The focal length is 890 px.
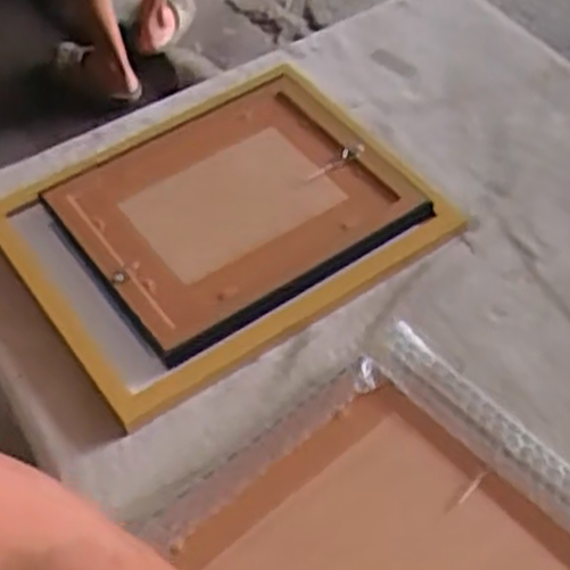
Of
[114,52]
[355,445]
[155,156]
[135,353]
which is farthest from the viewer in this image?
[114,52]

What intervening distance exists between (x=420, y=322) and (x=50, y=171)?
0.38 metres

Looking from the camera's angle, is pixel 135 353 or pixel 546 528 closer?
pixel 546 528

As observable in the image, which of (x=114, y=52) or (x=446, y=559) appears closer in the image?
(x=446, y=559)

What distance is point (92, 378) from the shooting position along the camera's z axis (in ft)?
2.23

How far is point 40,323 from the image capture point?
0.72 m

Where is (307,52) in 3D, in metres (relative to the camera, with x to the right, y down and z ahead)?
(0.024, -0.237, 0.933)

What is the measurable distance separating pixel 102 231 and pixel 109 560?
48.0 centimetres

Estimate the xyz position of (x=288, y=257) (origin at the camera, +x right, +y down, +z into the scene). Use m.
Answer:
(0.003, -0.022, 0.727)

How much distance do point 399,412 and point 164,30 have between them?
5.764ft

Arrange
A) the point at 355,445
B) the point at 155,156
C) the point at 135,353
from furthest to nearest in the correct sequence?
the point at 155,156
the point at 135,353
the point at 355,445

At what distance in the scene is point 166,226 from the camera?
761 mm

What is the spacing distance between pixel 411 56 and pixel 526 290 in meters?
0.31

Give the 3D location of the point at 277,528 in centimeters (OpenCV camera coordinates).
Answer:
(-0.5, 16.1, 58.5)

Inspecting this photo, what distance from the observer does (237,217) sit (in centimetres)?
75.6

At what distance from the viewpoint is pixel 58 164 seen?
0.85 meters

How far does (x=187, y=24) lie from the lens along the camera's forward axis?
2201 millimetres

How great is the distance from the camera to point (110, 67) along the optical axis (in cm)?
215.3

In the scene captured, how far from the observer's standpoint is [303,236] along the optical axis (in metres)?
0.74

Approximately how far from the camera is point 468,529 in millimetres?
573

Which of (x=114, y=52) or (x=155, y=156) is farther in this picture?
(x=114, y=52)

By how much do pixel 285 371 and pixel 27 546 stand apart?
1.307ft

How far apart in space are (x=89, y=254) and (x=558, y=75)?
475 millimetres
